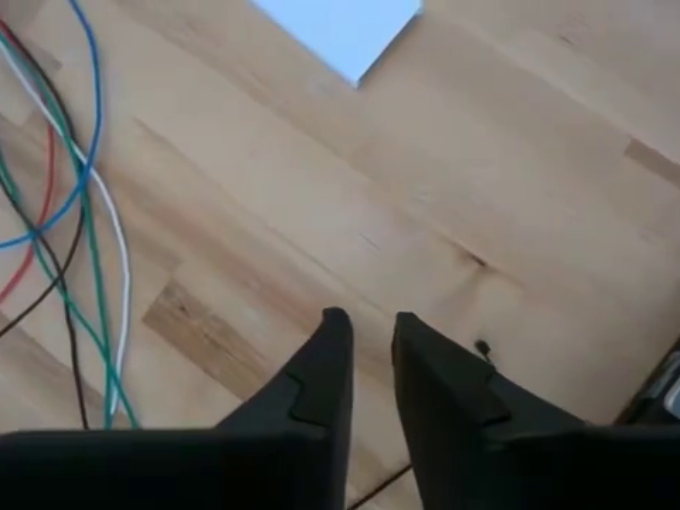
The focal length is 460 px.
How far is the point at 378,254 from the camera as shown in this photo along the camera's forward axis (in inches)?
9.22

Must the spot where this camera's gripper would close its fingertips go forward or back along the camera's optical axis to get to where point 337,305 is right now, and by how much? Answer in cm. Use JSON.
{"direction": "forward", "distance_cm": 12.6}

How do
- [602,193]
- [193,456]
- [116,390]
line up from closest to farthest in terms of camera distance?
[193,456] → [602,193] → [116,390]

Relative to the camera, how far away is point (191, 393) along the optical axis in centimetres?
24.2

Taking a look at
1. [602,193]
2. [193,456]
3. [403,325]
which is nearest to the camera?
[193,456]

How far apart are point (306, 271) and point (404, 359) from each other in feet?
0.489

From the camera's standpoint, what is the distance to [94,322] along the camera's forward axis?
24.9cm

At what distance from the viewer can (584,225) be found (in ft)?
0.736

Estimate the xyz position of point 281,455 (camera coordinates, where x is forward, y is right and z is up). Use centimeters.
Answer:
(3.5, -0.4, -1.5)

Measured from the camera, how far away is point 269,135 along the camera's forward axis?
0.793 ft

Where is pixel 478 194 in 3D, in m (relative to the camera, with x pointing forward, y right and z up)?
(0.230, 0.069, 0.030)

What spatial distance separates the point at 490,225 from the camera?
0.229 metres

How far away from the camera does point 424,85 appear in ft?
0.768

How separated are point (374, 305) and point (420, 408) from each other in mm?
151

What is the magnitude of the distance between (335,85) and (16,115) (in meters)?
0.183

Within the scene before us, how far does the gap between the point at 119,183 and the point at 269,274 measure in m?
0.098

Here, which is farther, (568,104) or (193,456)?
(568,104)

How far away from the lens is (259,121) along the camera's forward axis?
24.2 cm

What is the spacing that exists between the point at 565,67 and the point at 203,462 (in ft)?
0.828

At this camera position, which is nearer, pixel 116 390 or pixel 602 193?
pixel 602 193

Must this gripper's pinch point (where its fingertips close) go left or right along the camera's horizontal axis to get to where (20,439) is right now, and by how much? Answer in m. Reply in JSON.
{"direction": "left", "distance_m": 0.033}

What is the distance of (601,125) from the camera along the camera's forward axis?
0.225 meters

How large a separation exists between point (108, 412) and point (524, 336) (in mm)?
222

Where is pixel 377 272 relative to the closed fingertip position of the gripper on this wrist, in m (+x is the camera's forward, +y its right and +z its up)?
(0.125, 0.010, 0.010)

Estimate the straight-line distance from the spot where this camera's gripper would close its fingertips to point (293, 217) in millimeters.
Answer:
139

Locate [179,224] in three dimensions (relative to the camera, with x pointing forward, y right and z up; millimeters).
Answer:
(245, -86, 16)
